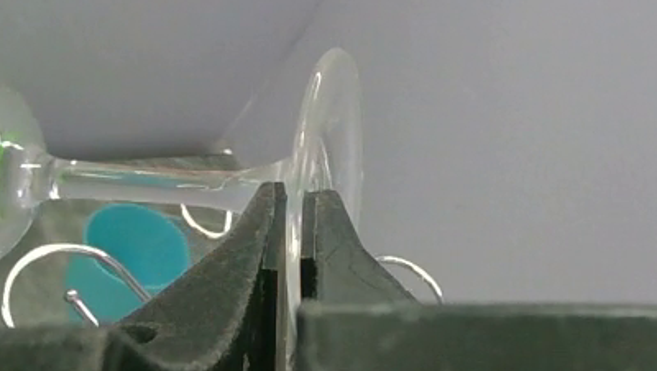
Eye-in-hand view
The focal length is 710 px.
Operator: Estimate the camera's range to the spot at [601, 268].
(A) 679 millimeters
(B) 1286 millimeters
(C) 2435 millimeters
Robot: (A) 679 millimeters
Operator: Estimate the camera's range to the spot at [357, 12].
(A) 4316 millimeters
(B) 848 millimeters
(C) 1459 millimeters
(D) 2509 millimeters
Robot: (B) 848 millimeters
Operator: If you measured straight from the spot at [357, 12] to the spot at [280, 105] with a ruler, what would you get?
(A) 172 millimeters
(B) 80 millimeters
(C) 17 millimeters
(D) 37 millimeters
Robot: (A) 172 millimeters
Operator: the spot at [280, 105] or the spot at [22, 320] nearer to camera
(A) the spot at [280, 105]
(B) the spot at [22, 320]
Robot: (B) the spot at [22, 320]
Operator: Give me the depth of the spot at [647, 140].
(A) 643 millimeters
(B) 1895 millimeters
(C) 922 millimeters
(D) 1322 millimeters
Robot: (A) 643 millimeters
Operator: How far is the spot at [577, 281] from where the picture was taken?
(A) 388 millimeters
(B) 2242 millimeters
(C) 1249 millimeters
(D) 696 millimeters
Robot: (D) 696 millimeters
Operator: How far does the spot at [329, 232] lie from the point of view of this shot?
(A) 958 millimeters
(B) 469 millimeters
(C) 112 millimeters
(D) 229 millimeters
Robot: (C) 112 millimeters
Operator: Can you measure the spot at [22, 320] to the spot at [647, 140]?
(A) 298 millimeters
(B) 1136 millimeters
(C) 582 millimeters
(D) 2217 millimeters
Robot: (C) 582 millimeters
